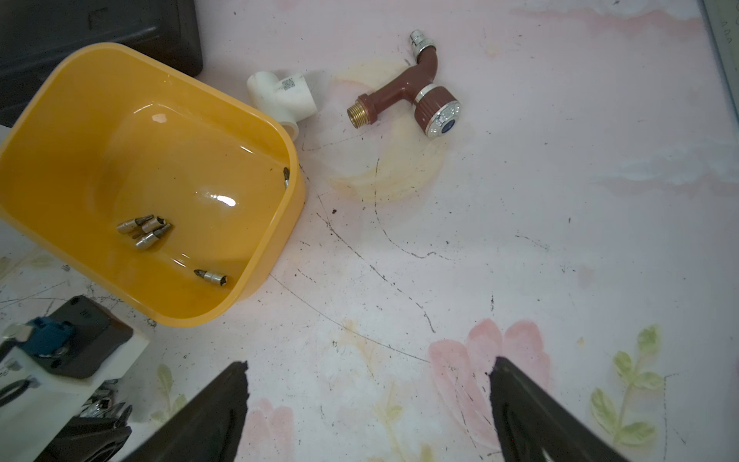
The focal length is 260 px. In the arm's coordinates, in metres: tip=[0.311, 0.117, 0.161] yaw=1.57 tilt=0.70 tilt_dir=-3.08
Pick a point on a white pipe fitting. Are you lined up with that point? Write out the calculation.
White pipe fitting: pixel (280, 94)
Spot straight below the gripper: (375, 324)
Error right in the picture: about -0.088 m
Error up in the picture: about 0.194 m
Picture right, in the arm's axes = (cos(yaw), sin(yaw)) = (cos(1.57), sin(1.57)) = (0.001, 1.000)
Picture up, in the arm's axes = (-sin(yaw), cos(yaw)) = (-1.000, 0.001)
Move = error right * picture right + error up * picture up = -0.088 * (0.001, 1.000) + 0.194 * (-1.000, 0.001) = (-0.194, -0.088) m
Target = tip + move = (0.311, 0.117) + (-0.194, -0.088) = (0.117, 0.029) m
Distance to move = sqrt((-0.194)^2 + (-0.088)^2) = 0.213 m
Lined up (within 0.02 m)? 0.213 >= 0.02, so no
